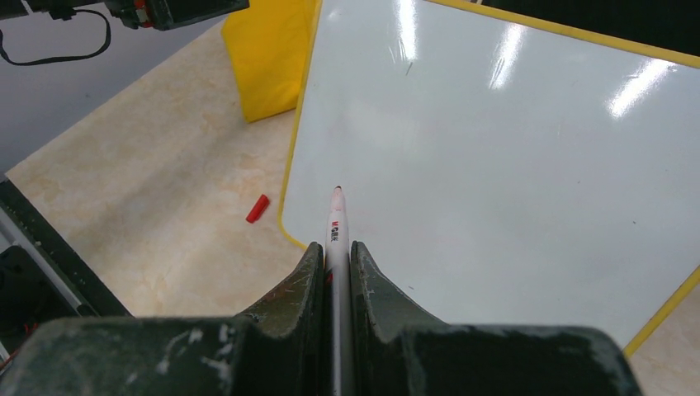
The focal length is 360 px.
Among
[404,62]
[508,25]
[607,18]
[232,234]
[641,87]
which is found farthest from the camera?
[232,234]

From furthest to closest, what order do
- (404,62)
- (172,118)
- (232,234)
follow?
(172,118)
(232,234)
(404,62)

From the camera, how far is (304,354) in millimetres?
68

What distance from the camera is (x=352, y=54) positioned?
315mm

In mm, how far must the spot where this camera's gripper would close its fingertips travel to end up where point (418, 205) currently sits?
191

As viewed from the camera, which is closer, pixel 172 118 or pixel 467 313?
pixel 467 313

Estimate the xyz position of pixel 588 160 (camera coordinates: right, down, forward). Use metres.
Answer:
(0.169, -0.028, 0.251)

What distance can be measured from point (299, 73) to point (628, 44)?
42.7 centimetres

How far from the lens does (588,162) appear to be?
0.824ft

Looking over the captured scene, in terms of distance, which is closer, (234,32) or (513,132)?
(513,132)

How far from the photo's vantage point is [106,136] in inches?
23.16

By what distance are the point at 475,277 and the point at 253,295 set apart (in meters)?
0.25

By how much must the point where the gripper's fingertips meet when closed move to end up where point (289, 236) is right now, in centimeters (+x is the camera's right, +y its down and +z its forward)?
(-6.8, 2.2, 27.3)

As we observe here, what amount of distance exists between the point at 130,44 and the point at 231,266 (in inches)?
20.08

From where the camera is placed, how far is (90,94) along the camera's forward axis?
0.65 m

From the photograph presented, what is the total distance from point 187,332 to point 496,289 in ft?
1.06

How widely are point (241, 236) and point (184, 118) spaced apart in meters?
0.26

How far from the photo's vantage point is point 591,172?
25.2 cm

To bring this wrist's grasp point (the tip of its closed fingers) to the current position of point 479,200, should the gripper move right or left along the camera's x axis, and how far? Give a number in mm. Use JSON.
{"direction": "right", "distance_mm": 112}

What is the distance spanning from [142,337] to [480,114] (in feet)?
0.93

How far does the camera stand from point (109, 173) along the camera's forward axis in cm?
54.4

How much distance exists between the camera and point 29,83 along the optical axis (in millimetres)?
574

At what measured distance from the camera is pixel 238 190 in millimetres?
502

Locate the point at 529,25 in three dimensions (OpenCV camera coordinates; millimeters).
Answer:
(125, -122, 246)

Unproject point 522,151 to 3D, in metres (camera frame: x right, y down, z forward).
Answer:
(0.131, -0.037, 0.271)

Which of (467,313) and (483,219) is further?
(467,313)

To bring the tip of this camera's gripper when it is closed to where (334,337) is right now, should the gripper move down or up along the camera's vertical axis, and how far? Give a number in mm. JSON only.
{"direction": "down", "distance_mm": 17}
